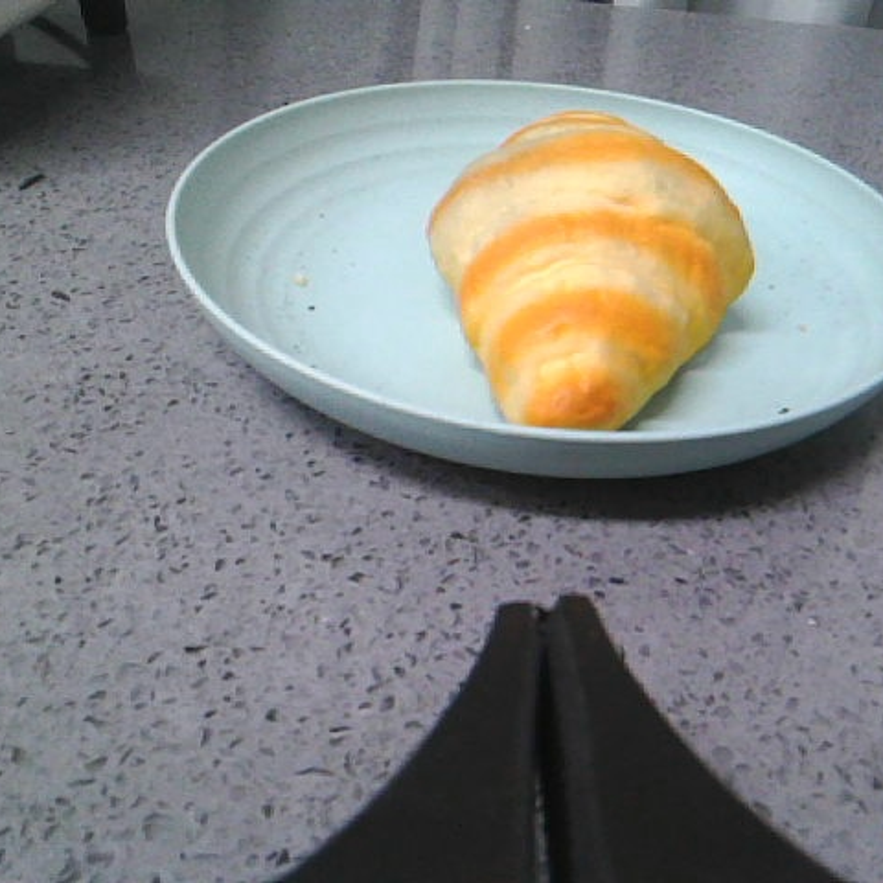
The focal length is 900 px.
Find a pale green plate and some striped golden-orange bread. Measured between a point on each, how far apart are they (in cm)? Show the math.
Pale green plate: pixel (298, 216), depth: about 27.6 cm
Striped golden-orange bread: pixel (593, 252), depth: about 20.6 cm
Gap in the image plane: about 9.0 cm
Depth gap = 27.6 - 20.6 = 7.0 cm
Straight-line distance = sqrt(gap in the image plane^2 + depth gap^2) = sqrt(9.0^2 + 7.0^2) = 11.4 cm
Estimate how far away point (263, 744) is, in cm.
14.7
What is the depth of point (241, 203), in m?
0.261
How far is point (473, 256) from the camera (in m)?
0.219
